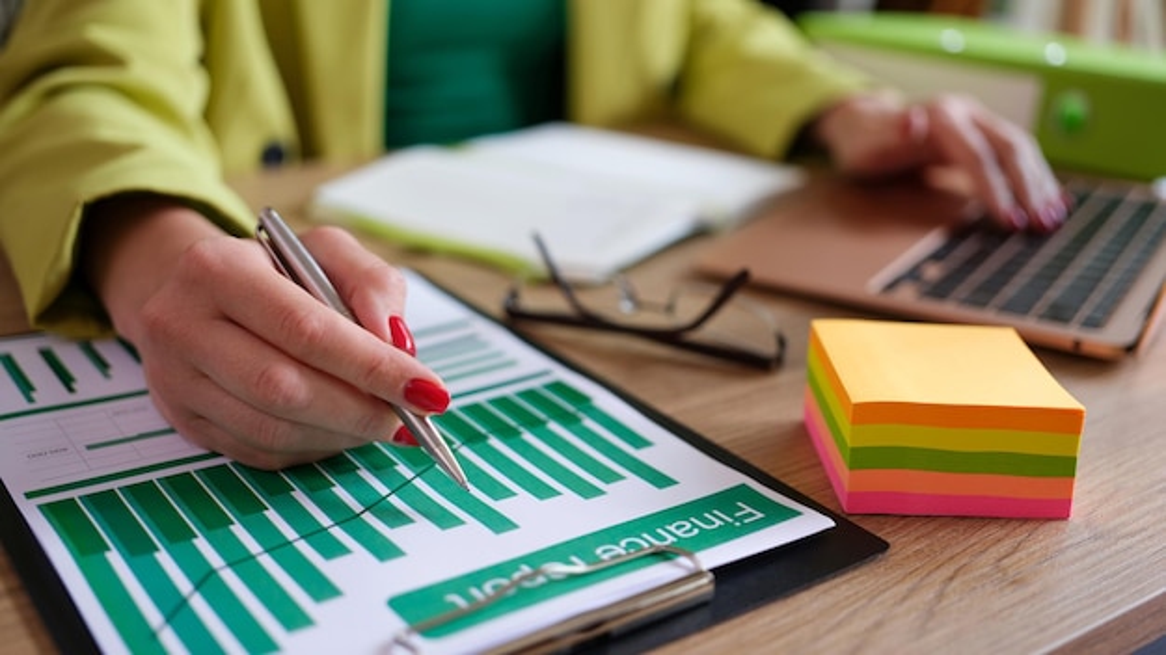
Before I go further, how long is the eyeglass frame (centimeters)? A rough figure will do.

Roughly 12 centimetres

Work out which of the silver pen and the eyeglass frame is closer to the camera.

The silver pen

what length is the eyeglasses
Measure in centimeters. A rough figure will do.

Roughly 13 centimetres

